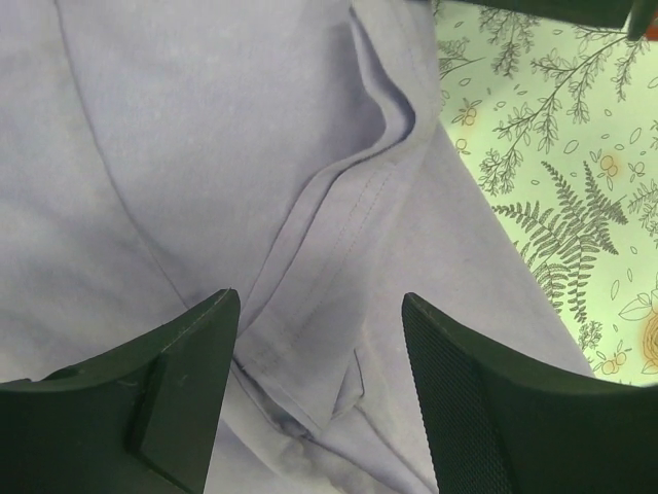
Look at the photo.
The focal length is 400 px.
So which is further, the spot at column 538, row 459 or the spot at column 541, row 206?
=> the spot at column 541, row 206
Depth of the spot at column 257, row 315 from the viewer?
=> approximately 7.2 inches
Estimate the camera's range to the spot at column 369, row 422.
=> approximately 8.1 inches
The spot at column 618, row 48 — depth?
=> approximately 8.6 inches
